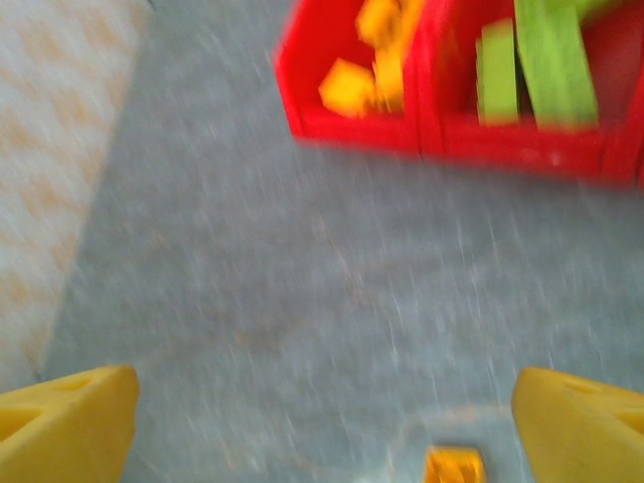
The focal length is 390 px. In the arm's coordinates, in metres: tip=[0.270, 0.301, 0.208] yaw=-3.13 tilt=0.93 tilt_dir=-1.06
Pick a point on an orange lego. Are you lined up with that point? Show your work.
Orange lego: at (450, 465)
Where the gripper would land if it went straight down: (490, 376)
Offset right in the image: about -0.026 m
Offset up in the image: about -0.050 m
Image right, in the arm's axes = (cos(yaw), sin(yaw)) = (cos(-3.13), sin(-3.13)) = (-1.000, -0.012)
Image up, in the arm's axes = (-sin(yaw), cos(yaw)) = (0.012, -1.000)
Move = offset right * image right + offset up * image up = -0.026 * (-1.000, -0.012) + (-0.050) * (0.012, -1.000) = (0.025, 0.050) m
Target = tip + move = (0.270, 0.301) + (0.025, 0.050) = (0.295, 0.351) m
Distance to move = sqrt(0.025^2 + 0.050^2) = 0.056 m
Lined up (within 0.02 m)? 0.056 >= 0.02, so no
